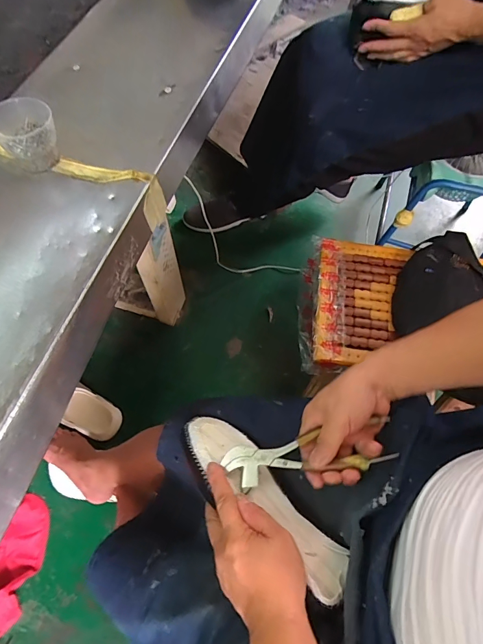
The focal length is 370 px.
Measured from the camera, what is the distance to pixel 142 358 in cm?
100.3

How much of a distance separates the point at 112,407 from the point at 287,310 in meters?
0.55

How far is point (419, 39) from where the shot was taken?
629 millimetres

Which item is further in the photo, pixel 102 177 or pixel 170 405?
pixel 170 405

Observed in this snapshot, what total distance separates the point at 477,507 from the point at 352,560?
13.9cm

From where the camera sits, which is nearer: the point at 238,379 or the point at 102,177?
the point at 102,177

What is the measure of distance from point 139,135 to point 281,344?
2.275 feet

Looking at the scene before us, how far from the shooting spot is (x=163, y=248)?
80.1cm

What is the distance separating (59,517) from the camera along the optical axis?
85.6cm

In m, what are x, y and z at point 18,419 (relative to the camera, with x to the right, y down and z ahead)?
(-0.183, 0.081, 0.305)

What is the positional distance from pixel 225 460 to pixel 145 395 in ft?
1.98

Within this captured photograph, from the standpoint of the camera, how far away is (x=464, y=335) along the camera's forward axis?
365mm

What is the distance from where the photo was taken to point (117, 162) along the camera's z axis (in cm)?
44.4

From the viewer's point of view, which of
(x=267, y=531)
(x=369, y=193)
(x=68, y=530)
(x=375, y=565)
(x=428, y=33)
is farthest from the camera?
(x=369, y=193)

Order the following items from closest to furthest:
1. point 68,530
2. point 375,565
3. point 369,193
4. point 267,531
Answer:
point 375,565, point 267,531, point 68,530, point 369,193

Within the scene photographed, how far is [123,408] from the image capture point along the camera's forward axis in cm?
95.5

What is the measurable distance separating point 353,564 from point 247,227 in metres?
0.96

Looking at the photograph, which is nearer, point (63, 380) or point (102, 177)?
point (63, 380)

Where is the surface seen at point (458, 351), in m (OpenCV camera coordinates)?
(0.220, 0.030, 0.373)

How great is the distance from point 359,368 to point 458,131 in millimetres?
542

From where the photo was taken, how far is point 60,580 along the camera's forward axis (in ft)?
2.61

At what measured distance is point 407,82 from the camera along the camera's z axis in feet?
2.24

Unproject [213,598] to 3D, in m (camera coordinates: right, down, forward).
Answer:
(-0.031, 0.308, 0.408)
